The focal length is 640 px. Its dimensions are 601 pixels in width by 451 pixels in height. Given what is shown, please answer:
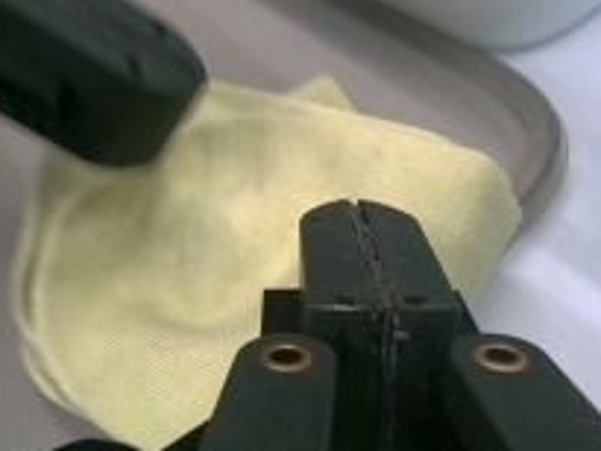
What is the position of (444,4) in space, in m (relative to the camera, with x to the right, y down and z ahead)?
(0.041, -0.064, 0.183)

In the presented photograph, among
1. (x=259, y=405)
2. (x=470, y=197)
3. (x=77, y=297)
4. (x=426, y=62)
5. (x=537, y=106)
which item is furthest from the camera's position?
(x=426, y=62)

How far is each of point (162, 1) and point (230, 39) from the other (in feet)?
0.130

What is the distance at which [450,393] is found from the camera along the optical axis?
0.219ft

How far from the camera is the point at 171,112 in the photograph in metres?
0.104

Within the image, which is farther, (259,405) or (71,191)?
(71,191)

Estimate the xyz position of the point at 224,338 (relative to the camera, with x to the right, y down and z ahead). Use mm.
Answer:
(-13, 20, 111)

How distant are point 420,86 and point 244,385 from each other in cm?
13.9

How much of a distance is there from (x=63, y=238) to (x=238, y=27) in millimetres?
120

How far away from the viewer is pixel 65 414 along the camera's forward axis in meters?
0.139

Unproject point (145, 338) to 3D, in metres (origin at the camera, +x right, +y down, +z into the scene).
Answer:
(-0.028, 0.020, 0.115)

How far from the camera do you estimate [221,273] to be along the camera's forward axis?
0.390ft

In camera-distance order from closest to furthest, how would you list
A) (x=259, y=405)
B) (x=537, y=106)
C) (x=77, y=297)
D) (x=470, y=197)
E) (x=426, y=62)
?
(x=259, y=405) → (x=470, y=197) → (x=77, y=297) → (x=537, y=106) → (x=426, y=62)

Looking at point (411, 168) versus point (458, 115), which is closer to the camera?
point (411, 168)

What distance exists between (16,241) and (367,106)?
105mm

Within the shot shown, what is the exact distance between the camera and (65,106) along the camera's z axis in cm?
10.3

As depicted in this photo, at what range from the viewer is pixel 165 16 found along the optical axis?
0.745 ft

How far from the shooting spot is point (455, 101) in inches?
7.02

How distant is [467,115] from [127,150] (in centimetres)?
10.2

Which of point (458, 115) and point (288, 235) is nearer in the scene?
point (288, 235)

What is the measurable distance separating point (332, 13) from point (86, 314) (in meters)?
0.137

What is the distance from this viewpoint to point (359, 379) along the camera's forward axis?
7.4 cm

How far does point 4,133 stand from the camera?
0.666ft
